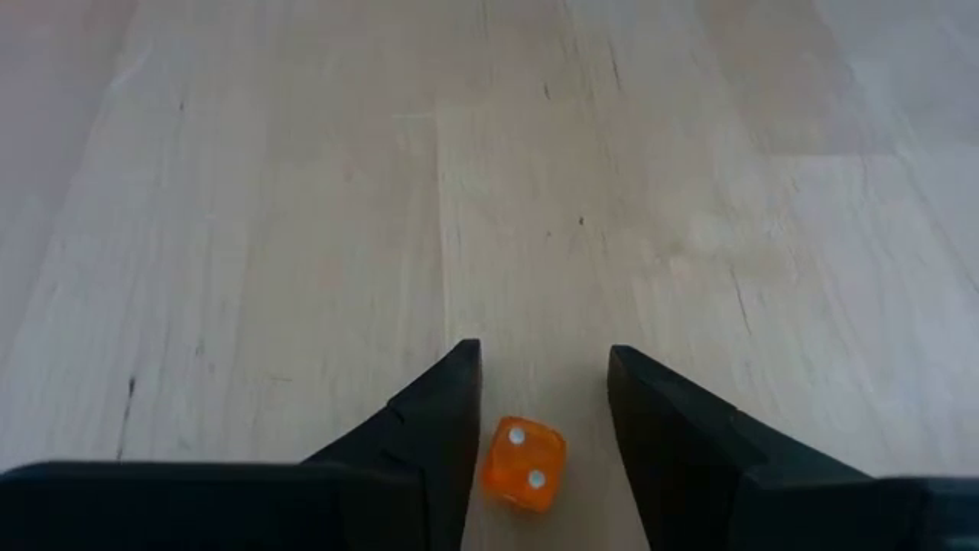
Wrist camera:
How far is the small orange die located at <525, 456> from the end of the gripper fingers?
Around 2.2 centimetres
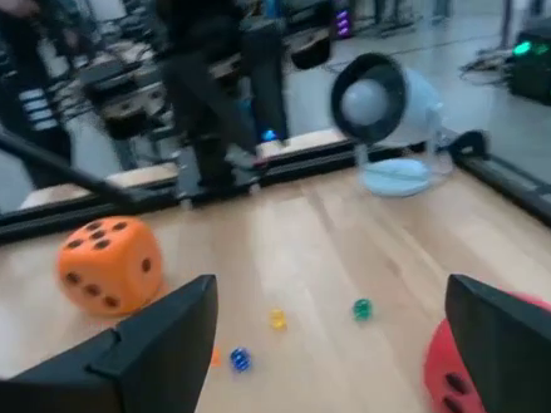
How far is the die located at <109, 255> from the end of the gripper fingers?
Around 34.8 centimetres
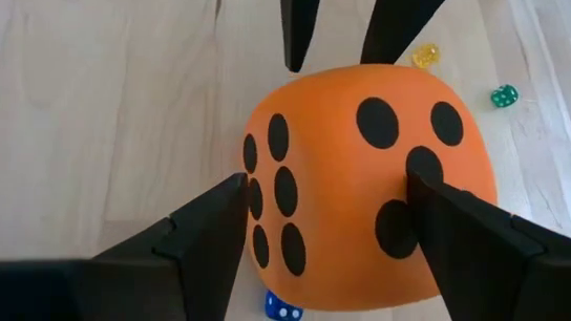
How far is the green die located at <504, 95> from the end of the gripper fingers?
Around 21.7 centimetres
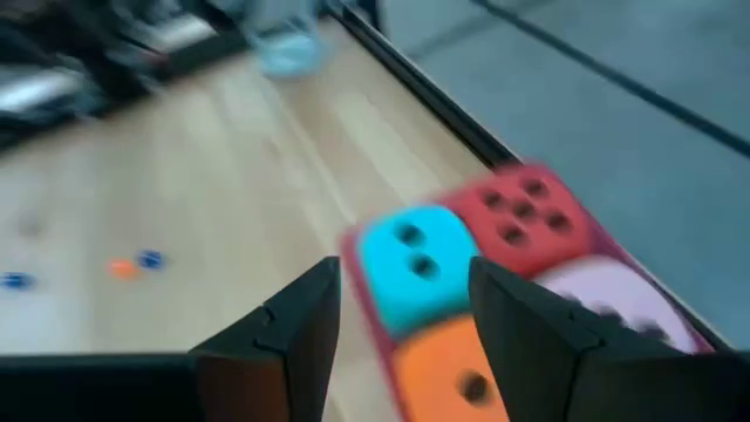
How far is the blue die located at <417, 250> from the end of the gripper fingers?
Around 15.3 centimetres
